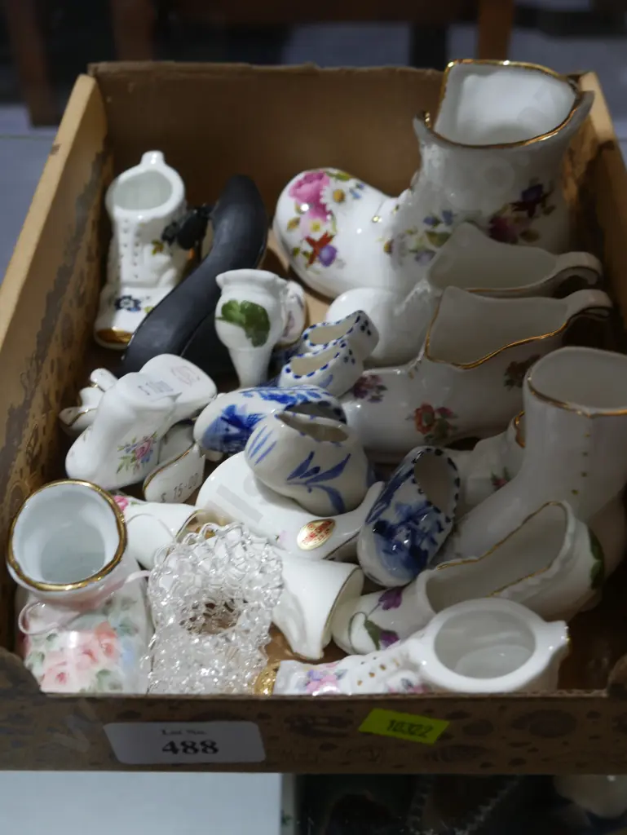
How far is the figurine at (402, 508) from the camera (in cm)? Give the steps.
Opposite edges: (448, 456), (373, 582)
Physical size: about 5.9 cm
Apparent size = sqrt((448 - 373)^2 + (582 - 456)^2) = 147 px
Focal length: about 1160 px
Distance from the camera = focal length * physical size / apparent size = 1160 * 5.9 / 147 = 46.6 cm
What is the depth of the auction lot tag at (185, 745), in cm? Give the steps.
Opposite edges: (109, 743), (262, 741)
Physical size: about 5.3 cm
Apparent size = sqrt((262 - 109)^2 + (743 - 741)^2) = 153 px
Distance from the camera = focal length * physical size / apparent size = 1160 * 5.3 / 153 = 40.2 cm
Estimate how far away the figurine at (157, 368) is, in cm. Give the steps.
Opposite edges: (62, 410), (212, 399)
Physical size: about 7.8 cm
Apparent size = sqrt((212 - 62)^2 + (410 - 399)^2) = 150 px
Distance from the camera = focal length * physical size / apparent size = 1160 * 7.8 / 150 = 60.3 cm
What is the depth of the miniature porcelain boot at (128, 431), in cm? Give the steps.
Opposite edges: (161, 380), (96, 485)
Physical size: about 6.2 cm
Apparent size = sqrt((161 - 96)^2 + (485 - 380)^2) = 123 px
Distance from the camera = focal length * physical size / apparent size = 1160 * 6.2 / 123 = 58.5 cm
